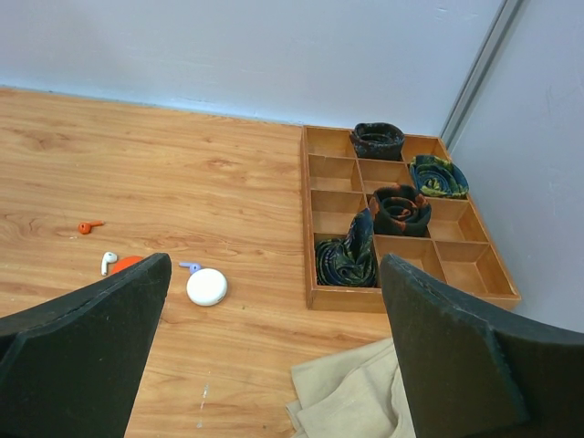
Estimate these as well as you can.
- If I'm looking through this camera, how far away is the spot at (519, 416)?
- About 6.5 cm.
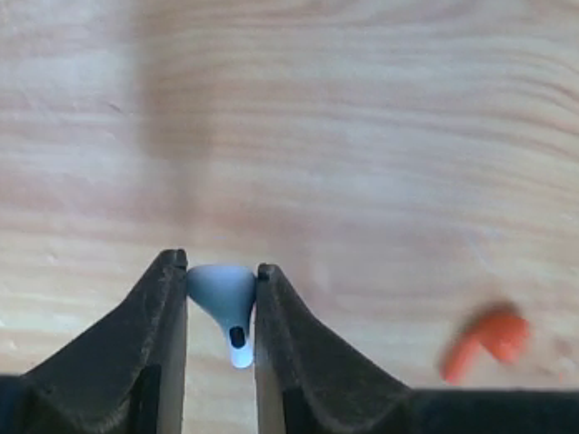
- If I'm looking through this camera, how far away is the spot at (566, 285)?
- About 21.5 cm.
